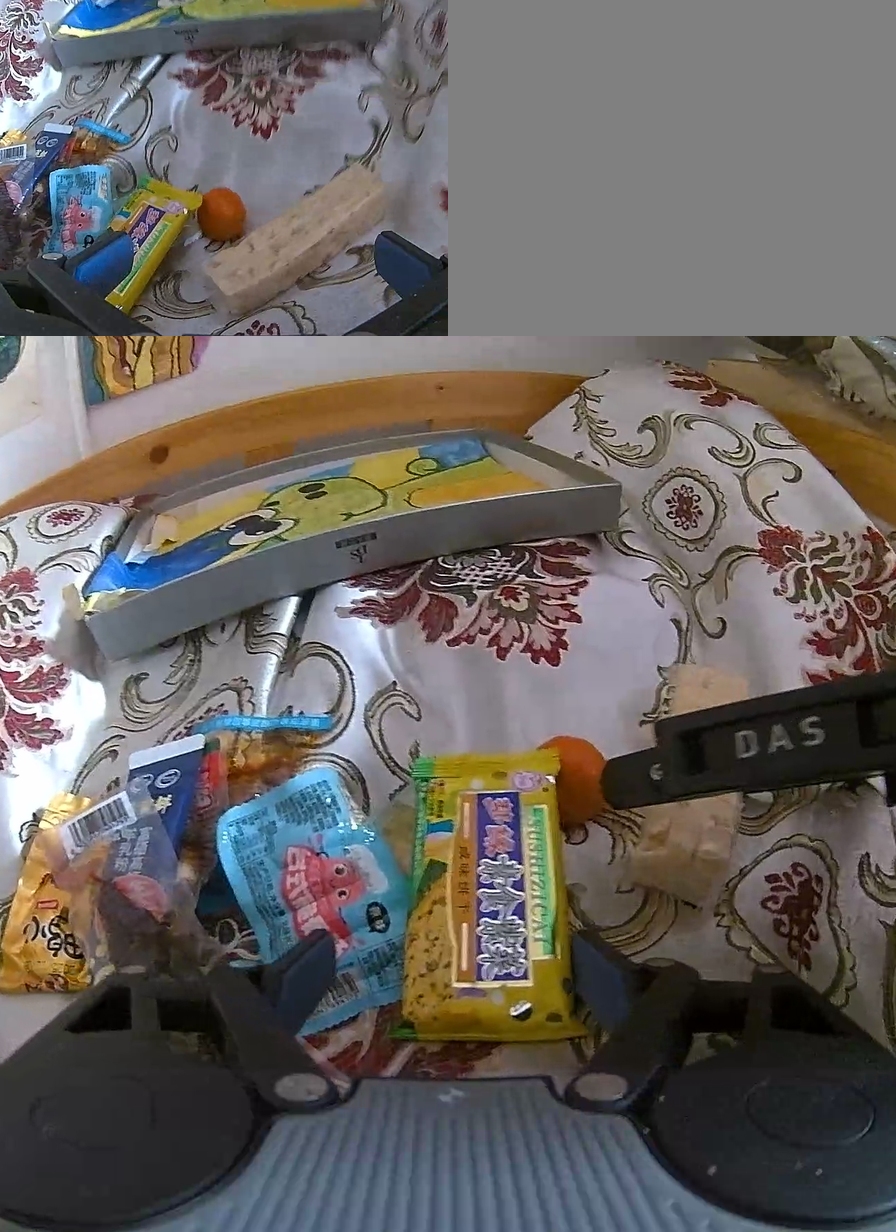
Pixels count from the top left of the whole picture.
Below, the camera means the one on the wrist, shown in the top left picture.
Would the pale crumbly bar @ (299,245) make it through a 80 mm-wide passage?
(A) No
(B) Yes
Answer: B
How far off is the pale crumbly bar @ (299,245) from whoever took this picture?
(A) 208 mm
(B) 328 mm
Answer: A
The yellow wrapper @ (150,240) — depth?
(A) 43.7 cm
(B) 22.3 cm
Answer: B
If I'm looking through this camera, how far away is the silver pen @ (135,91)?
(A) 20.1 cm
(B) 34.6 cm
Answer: B
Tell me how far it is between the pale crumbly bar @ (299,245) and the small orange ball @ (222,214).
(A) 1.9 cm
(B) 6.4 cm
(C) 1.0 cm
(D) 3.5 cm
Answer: B
